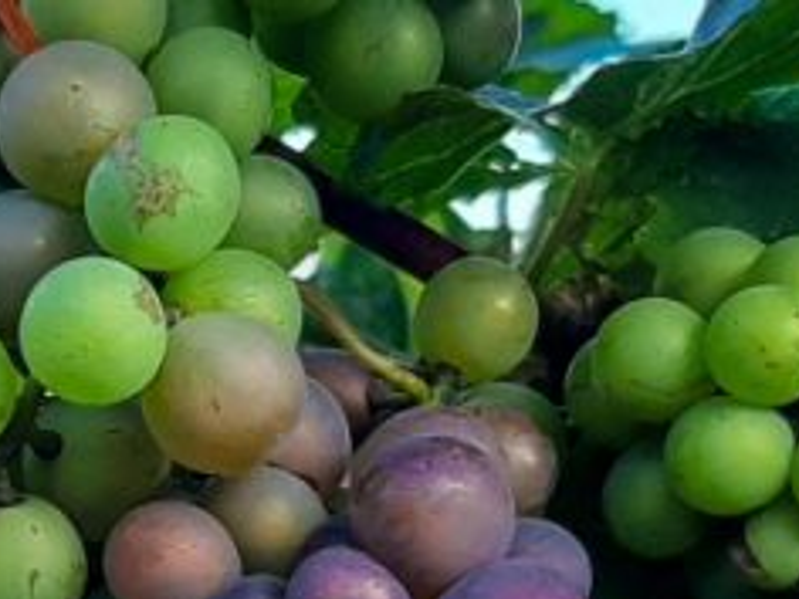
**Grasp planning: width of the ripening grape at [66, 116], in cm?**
1.5 cm

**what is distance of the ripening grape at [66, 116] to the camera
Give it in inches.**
12.8 in

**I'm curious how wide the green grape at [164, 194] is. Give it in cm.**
1.5 cm

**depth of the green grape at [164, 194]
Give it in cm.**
31.8 cm

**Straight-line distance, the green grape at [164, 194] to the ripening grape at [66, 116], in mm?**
14 mm

